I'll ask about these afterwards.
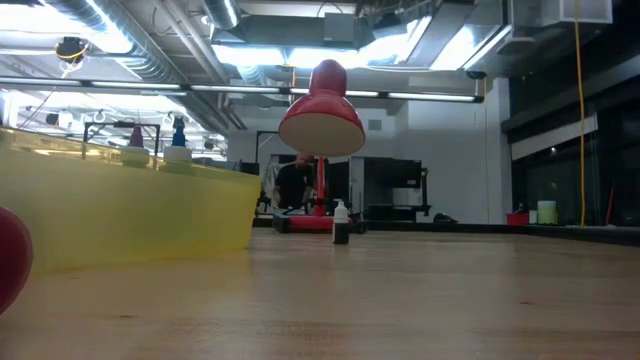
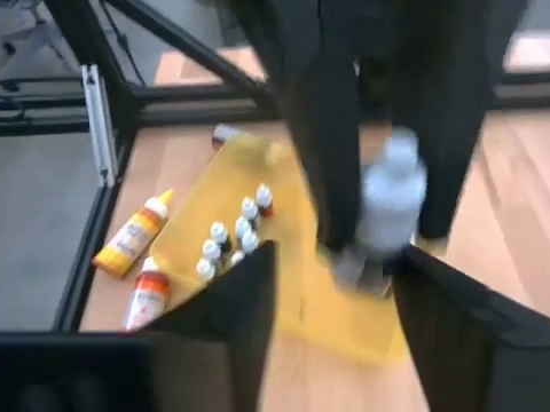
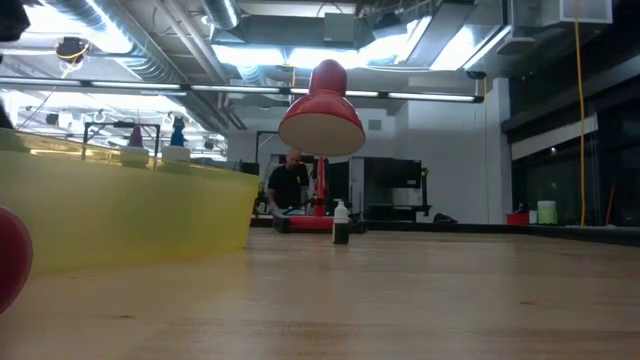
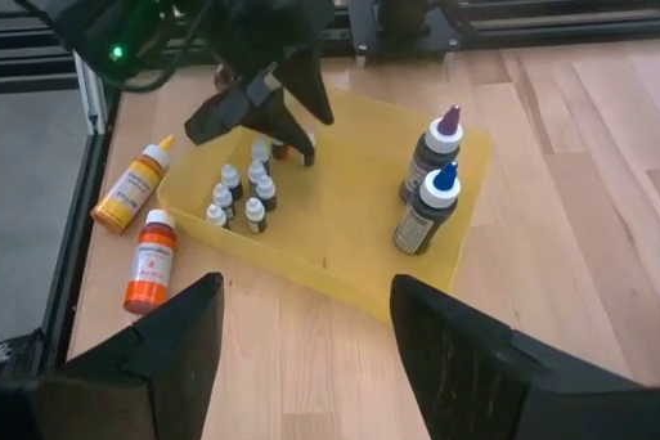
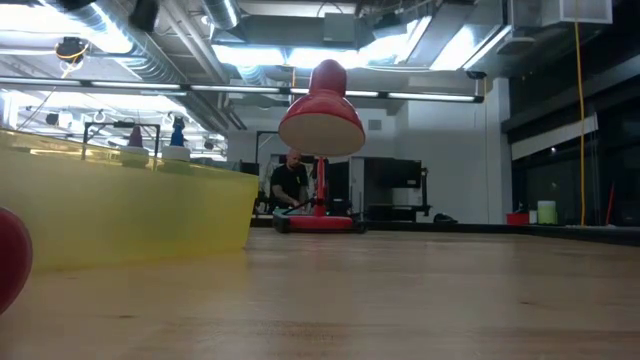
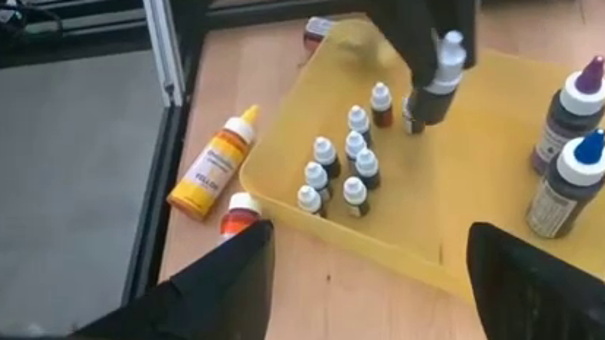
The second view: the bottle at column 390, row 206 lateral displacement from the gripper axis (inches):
right 0.4
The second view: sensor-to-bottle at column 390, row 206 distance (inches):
3.4
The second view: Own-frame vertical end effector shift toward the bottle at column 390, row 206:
up
